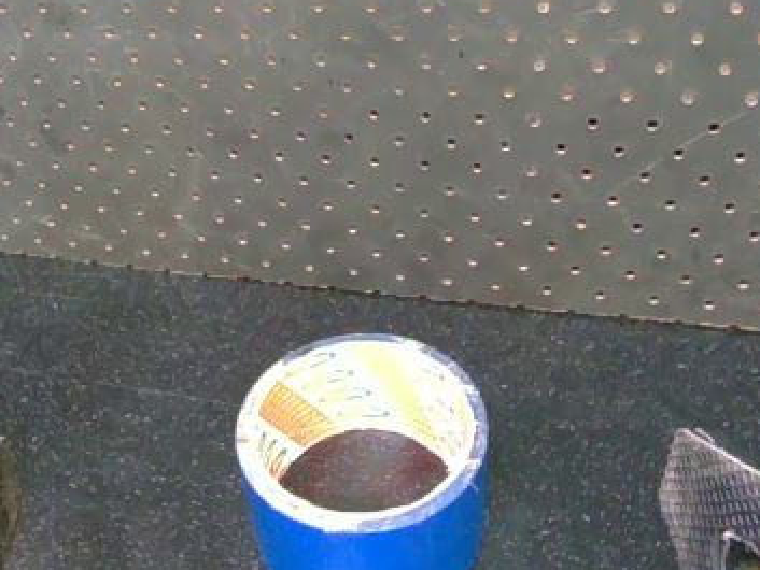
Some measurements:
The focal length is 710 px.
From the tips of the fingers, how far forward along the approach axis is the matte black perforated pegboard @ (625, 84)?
~23.8 cm
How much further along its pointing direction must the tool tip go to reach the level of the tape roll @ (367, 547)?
~7.0 cm
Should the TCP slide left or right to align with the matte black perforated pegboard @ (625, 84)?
right
